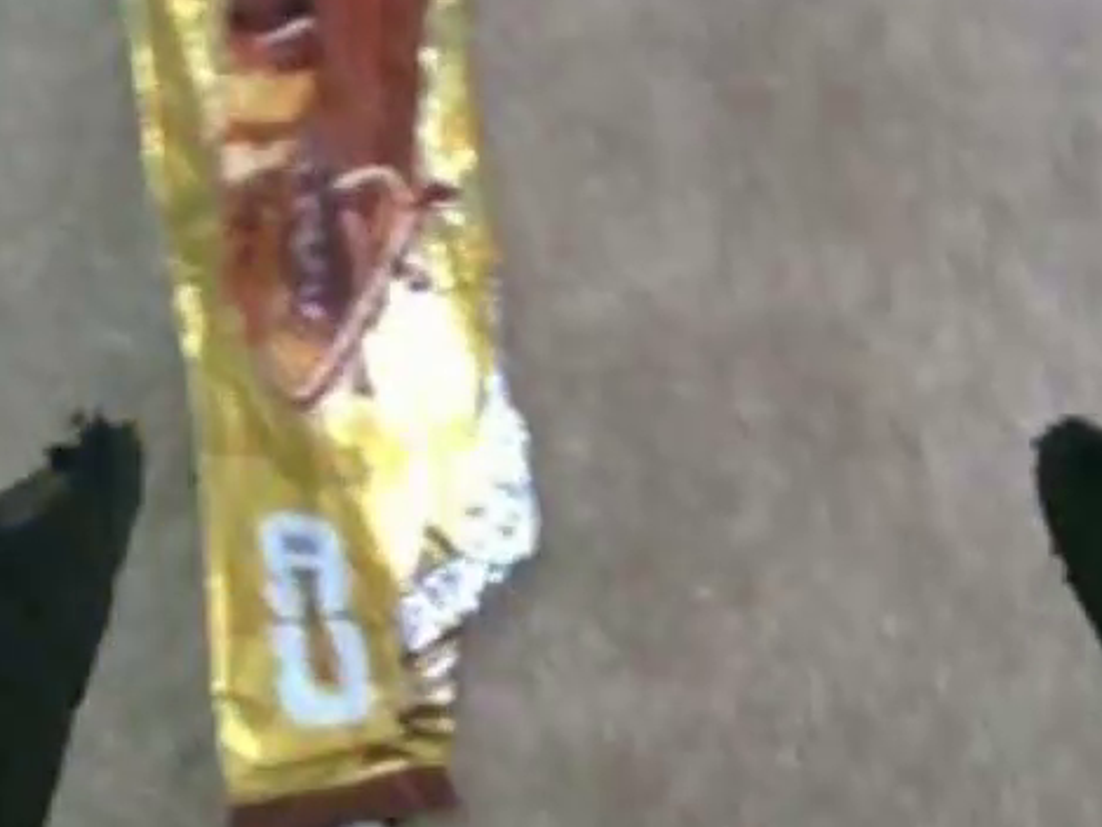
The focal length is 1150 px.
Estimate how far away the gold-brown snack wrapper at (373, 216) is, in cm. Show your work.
Actual size ≈ 6.8 cm
Edges: (170, 242), (484, 202)
Size in pixels = √((484 − 170)² + (242 − 202)²) = 317 px
Depth = focal length × actual size / size in pixels = 1150 × 6.8 / 317 = 24.7 cm
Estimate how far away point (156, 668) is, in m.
0.222
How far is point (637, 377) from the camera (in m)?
0.257
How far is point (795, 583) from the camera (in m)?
0.259
